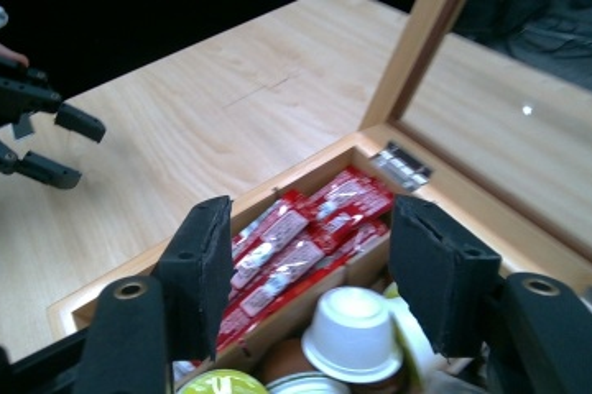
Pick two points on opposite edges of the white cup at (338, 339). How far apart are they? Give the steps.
Real size ≈ 4.9 cm
Edge pixels: (303, 349), (391, 325)
Apparent size = √((391 - 303)² + (349 - 325)²) = 91 px
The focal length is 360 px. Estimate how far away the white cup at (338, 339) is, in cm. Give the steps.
Distance from the camera = focal length × real size / apparent size = 360 × 4.9 / 91 = 19.4 cm
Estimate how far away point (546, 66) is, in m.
1.42
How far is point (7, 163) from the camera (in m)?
0.26
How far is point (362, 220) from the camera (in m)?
0.23
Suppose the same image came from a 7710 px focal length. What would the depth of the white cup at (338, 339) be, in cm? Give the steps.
Distance from the camera = focal length × real size / apparent size = 7710 × 4.9 / 91 = 415.2 cm
